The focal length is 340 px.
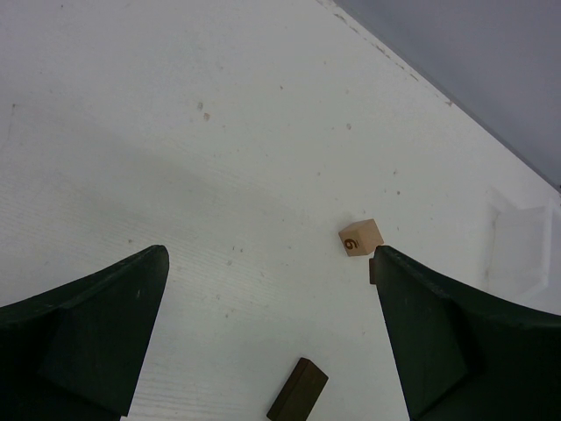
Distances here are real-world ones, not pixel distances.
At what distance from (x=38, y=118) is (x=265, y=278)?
221mm

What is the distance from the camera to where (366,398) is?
359 millimetres

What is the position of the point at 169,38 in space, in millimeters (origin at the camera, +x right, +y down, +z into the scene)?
(-108, -162, 314)

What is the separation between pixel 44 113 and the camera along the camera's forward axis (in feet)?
0.82

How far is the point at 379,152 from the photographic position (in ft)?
1.44

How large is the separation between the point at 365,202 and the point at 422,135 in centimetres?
16.6

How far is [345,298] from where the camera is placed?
36.8 cm

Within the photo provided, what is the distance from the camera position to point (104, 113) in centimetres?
27.2

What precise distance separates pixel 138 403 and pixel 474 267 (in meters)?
0.47

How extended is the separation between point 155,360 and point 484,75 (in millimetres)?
594

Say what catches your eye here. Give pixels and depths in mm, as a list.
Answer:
- tan cube (360,237): 357 mm

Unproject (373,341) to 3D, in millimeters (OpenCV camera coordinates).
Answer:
(98, 143, 379)

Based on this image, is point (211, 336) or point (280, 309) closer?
point (211, 336)

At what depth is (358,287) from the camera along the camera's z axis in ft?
1.25

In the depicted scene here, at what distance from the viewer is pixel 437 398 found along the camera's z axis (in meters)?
0.09

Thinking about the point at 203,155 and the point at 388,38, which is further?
the point at 388,38

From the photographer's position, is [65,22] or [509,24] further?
[509,24]

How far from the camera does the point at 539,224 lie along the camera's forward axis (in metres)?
0.50
